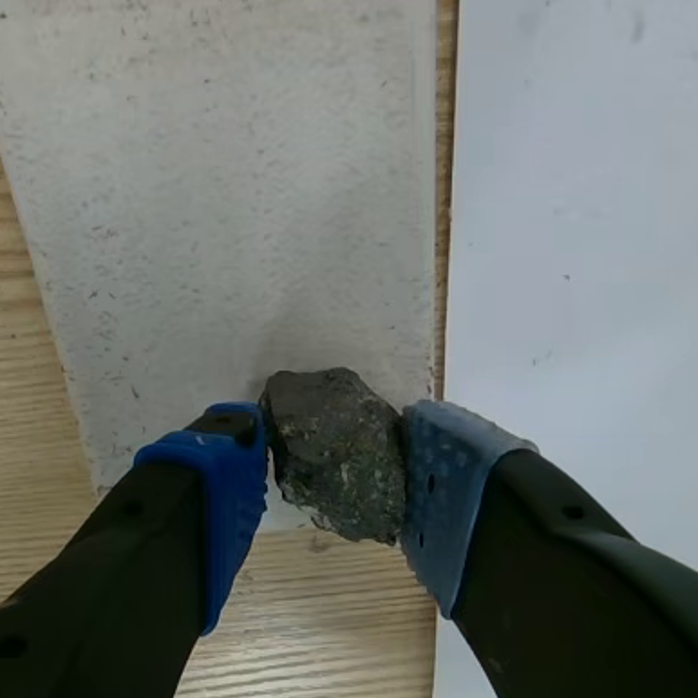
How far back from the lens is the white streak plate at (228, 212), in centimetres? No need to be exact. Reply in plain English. Relative to the camera, the white streak plate at (228, 212) sits at a depth of 10 centimetres.
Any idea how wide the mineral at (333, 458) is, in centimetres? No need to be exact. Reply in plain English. The physical width of the mineral at (333, 458) comes out to 2 centimetres.
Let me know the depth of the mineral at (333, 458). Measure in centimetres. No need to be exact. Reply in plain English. The distance between the lens and the mineral at (333, 458) is 12 centimetres.
